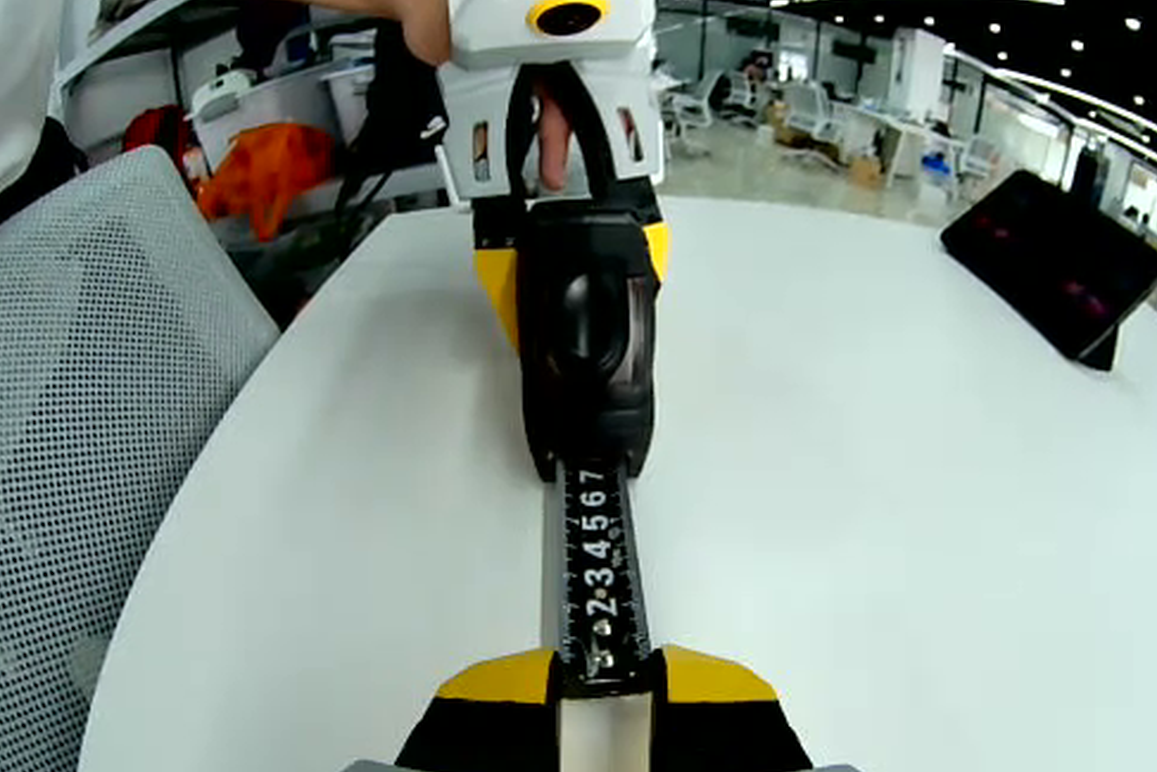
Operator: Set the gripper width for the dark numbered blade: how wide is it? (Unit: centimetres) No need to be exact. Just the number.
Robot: 2
